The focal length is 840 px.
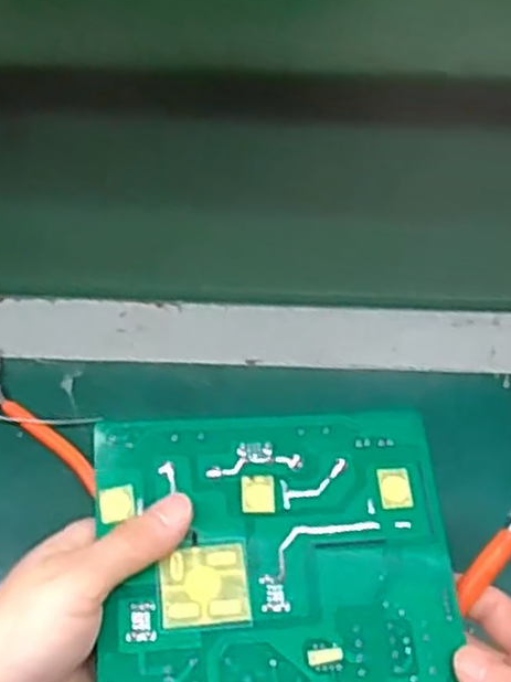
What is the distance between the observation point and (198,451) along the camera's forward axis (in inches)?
12.78

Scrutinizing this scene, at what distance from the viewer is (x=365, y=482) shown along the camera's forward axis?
32.6 cm

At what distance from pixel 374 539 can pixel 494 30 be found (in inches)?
23.41

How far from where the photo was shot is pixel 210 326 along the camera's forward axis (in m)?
0.577

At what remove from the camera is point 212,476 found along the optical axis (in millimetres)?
320

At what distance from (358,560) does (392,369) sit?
0.259m

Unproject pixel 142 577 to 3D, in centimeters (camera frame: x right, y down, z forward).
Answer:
(-4.0, 8.5, 29.8)

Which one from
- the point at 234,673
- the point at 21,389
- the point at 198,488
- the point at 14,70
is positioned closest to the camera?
the point at 234,673

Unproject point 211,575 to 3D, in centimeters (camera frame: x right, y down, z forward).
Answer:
(-1.6, 8.5, 30.1)

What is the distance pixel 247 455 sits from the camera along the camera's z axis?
32.6 centimetres

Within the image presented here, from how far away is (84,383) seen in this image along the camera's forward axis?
0.550 meters

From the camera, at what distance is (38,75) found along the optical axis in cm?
70.2

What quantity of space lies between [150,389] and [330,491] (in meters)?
0.244

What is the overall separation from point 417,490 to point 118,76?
1.651 ft

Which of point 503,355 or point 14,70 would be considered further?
point 14,70

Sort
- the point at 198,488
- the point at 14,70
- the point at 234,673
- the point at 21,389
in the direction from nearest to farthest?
the point at 234,673, the point at 198,488, the point at 21,389, the point at 14,70

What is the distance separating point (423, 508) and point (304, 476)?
0.048 m

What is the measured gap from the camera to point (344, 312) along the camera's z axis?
58.2cm

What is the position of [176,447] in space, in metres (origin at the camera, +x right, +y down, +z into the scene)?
(-0.031, 0.041, 0.325)

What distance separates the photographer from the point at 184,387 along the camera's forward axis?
0.543 meters

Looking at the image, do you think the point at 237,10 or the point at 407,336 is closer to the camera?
the point at 407,336

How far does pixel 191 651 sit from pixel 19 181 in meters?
0.459

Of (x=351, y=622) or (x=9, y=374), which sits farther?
(x=9, y=374)
